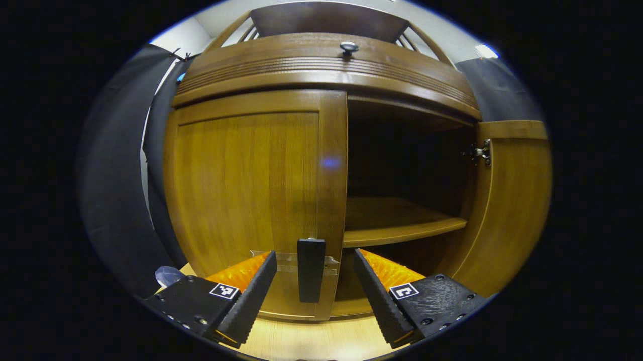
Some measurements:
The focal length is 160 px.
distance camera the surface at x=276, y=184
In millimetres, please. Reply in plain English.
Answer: The range from the camera to the surface at x=276, y=184 is 185 mm.
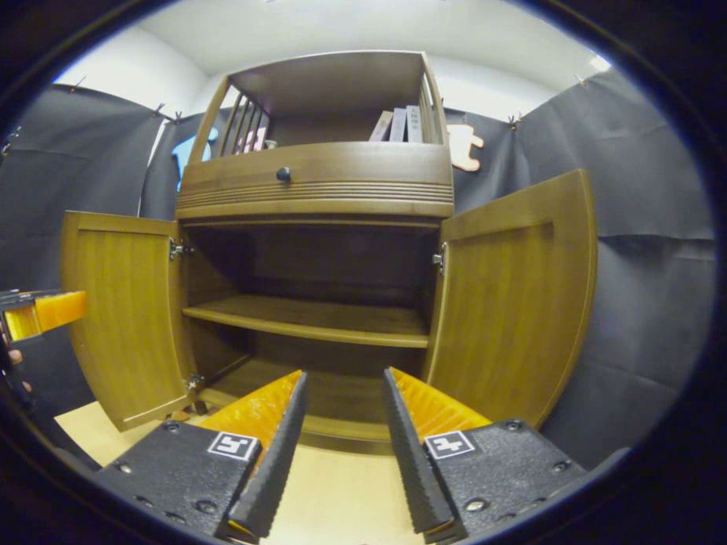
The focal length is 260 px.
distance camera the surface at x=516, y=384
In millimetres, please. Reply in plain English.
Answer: The range from the camera to the surface at x=516, y=384 is 160 mm.
